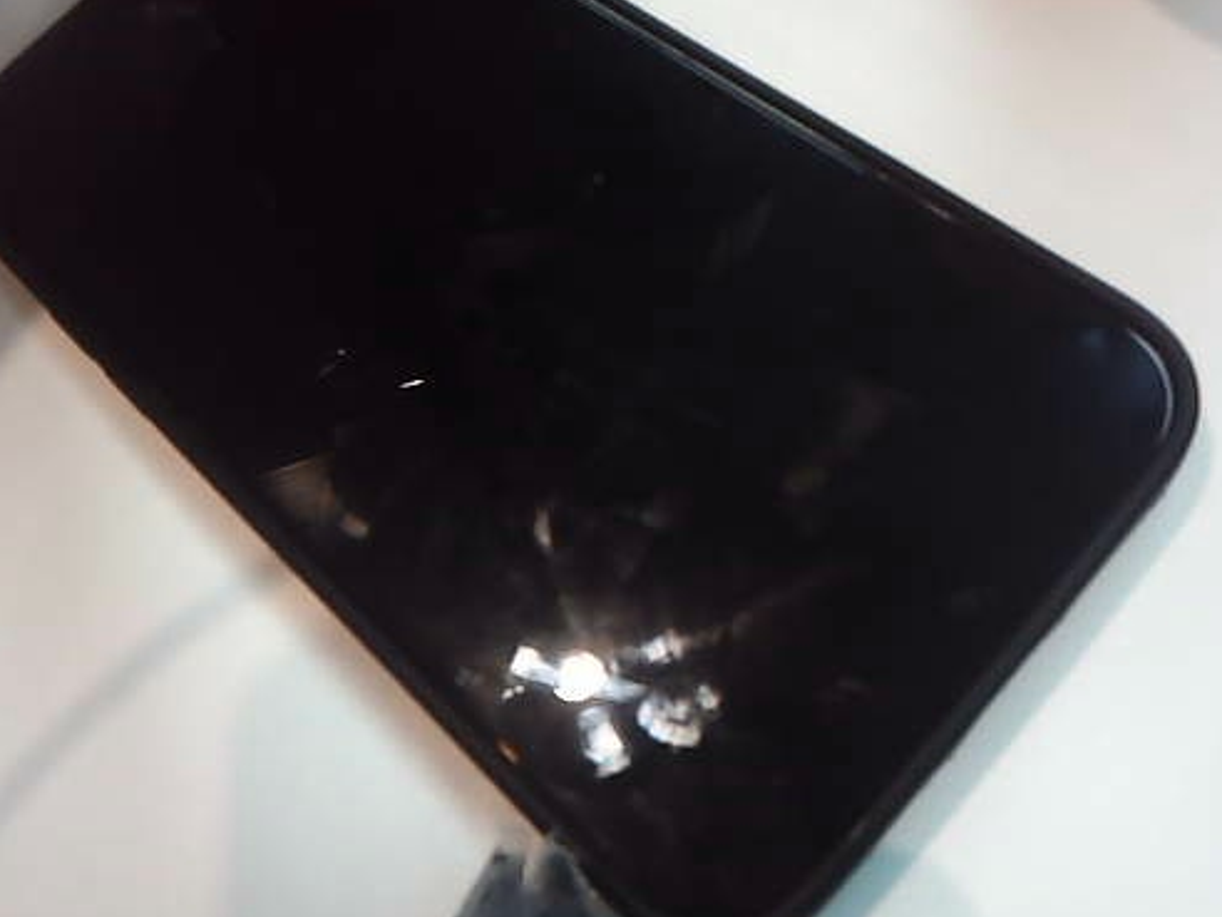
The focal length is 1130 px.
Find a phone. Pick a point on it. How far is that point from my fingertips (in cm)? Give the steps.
Where the fingertips would meet: at (522, 863), depth ≈ 9.6 cm
Phone: at (567, 403), depth ≈ 13.2 cm
Ahead = object depth - fingertip depth = 13.2 - 9.6 = 3.6 cm
Right of the fingertips ≈ 0.2 cm
Down from the fingertips ≈ -3.9 cm
Distance = √(ahead² + right² + down²) = √(3.6² + 0.2² + (-3.9)²) = 5.3 cm
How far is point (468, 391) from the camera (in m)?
0.14
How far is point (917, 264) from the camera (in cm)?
12.9
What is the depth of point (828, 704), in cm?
11.3
